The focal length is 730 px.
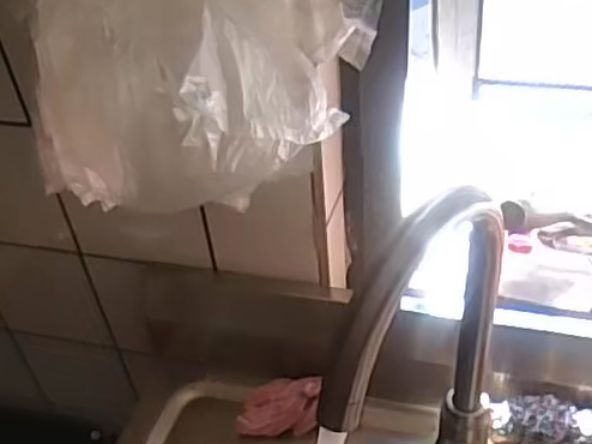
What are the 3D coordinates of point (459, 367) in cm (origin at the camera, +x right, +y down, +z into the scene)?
(12.4, 11.2, 54.7)

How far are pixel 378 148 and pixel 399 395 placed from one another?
450 mm

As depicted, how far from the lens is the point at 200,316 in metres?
0.722

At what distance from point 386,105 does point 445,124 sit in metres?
0.327

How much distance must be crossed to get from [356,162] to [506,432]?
0.865 ft

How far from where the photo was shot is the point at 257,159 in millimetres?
419

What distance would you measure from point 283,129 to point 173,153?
6.3 cm

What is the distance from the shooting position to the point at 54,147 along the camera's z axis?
1.541 feet

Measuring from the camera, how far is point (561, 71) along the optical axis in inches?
38.25

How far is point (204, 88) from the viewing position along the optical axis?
369 mm

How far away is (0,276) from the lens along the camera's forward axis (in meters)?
0.807

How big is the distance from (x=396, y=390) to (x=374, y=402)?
0.280m

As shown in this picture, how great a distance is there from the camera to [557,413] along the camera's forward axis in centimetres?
59.1

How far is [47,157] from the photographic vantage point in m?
0.478

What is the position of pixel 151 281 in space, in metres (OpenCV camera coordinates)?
(-0.138, 0.058, 0.695)

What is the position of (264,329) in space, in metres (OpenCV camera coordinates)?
(-0.032, 0.109, 0.729)

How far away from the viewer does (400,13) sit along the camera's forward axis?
53.6 cm
